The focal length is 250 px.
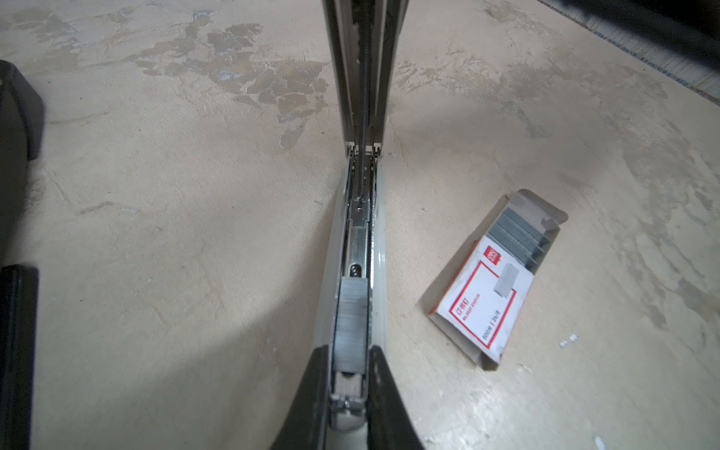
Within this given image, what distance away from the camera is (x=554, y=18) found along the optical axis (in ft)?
1.34

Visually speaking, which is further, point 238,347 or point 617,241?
point 617,241

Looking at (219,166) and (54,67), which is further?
(54,67)

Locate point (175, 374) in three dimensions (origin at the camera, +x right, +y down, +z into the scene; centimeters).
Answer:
(-8.3, 7.2, 12.3)

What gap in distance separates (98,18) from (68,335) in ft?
0.93

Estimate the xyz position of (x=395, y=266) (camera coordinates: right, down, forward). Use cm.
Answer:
(3.2, 3.0, 16.6)

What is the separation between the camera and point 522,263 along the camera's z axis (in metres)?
0.17

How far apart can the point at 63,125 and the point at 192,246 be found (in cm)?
13.8

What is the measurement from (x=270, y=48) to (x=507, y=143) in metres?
0.25

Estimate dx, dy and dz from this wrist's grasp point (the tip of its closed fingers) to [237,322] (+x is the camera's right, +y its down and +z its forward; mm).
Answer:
(-58, 3, 43)

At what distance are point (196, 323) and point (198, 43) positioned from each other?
9.73 inches

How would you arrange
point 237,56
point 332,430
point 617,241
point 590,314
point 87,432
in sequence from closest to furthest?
point 332,430, point 87,432, point 590,314, point 617,241, point 237,56

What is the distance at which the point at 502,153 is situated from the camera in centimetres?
23.4

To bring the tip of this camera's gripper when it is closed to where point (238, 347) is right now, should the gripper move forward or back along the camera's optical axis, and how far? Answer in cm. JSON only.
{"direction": "forward", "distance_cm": 3.7}

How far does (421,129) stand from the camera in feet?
0.77

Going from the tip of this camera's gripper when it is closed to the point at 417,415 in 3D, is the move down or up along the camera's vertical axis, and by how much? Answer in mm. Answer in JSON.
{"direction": "down", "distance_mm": 44}

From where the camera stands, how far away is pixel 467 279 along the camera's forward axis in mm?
154

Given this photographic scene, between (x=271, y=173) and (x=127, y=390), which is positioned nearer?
(x=127, y=390)

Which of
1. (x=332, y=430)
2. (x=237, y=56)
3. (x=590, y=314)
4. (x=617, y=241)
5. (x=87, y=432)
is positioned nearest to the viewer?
(x=332, y=430)

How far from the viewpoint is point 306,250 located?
0.532ft

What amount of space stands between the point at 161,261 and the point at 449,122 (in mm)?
256

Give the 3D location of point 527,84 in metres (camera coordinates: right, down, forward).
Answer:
(0.217, -0.147, 0.299)

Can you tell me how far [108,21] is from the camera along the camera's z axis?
242 mm

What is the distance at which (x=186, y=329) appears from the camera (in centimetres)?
13.2

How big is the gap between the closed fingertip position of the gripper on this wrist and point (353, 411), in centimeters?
3.0

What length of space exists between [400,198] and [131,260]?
175 mm

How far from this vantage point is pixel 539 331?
0.523ft
